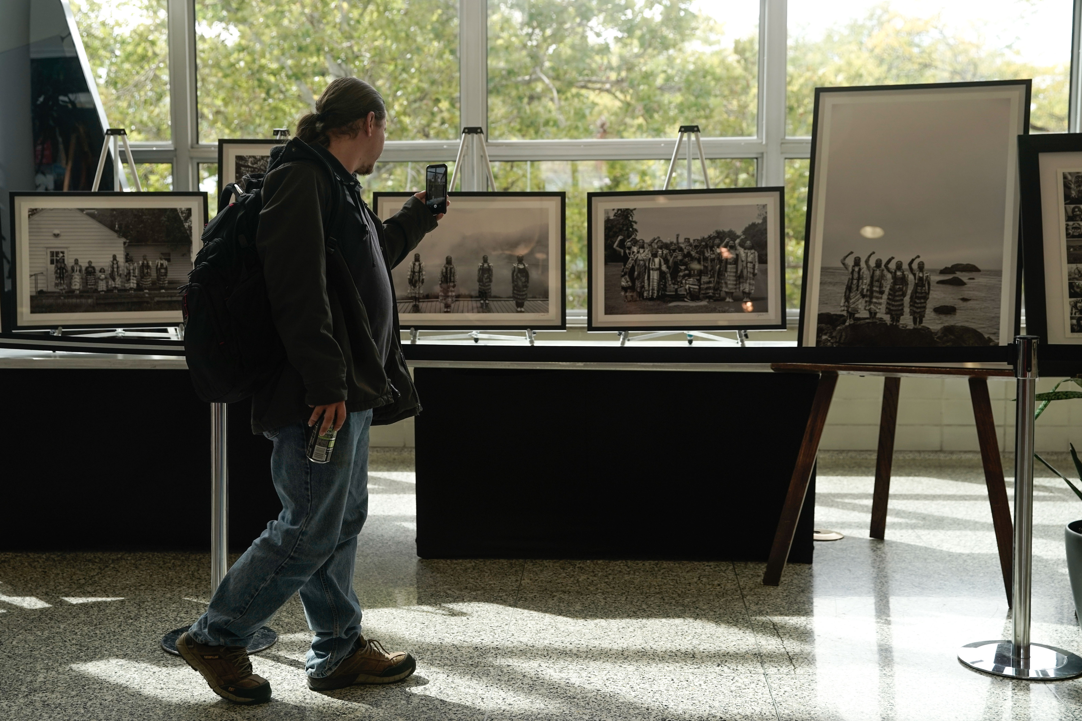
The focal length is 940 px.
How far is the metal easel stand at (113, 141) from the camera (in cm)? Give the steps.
Opposite edges: (107, 128), (141, 190)
Physical span ~ 29.5 cm
Span in the image = sqrt((141 - 107)**2 + (190 - 128)**2) = 71 px
Distance = focal length * physical span / span in the image = 940 * 29.5 / 71 = 390.6 cm
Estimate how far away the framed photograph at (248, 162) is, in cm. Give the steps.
Opposite edges: (217, 142), (286, 141)
Physical span ~ 26.5 cm
Span in the image = sqrt((286 - 217)**2 + (142 - 141)**2) = 69 px
Distance = focal length * physical span / span in the image = 940 * 26.5 / 69 = 361.0 cm
